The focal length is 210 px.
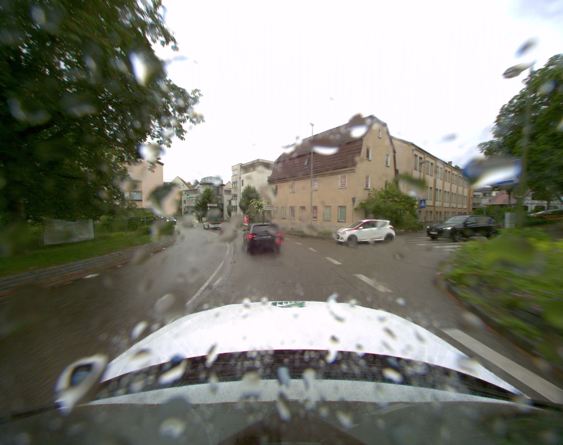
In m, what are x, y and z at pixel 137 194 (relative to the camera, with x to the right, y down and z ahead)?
(-21.46, -3.82, 30.63)

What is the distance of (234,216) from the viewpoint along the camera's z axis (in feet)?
172

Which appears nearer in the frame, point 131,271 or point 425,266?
point 425,266

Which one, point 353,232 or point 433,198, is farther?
point 433,198

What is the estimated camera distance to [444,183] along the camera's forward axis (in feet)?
119

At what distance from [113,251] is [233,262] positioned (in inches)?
213

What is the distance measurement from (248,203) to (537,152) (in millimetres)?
36135

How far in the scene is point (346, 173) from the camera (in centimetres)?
1984

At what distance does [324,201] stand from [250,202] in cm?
1990

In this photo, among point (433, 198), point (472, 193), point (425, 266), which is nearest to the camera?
point (425, 266)

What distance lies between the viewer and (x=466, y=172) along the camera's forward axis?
45395 millimetres

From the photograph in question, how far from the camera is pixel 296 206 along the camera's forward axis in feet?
82.7

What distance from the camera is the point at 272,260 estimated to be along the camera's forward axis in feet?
27.4

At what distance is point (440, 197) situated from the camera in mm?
36240

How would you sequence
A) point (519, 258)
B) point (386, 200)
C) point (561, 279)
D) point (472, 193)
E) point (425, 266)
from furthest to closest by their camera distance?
point (472, 193), point (386, 200), point (425, 266), point (519, 258), point (561, 279)

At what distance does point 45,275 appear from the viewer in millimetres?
5679

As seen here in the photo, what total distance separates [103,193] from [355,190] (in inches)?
702

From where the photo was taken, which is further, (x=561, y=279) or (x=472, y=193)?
(x=472, y=193)

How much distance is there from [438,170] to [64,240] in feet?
154

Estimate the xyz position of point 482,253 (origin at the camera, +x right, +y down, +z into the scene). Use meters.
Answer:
(4.71, 0.76, 5.04)

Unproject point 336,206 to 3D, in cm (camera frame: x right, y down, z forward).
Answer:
(505, -138, 2075)

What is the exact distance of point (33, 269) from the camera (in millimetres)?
5687

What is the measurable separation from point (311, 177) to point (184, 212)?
72498 mm
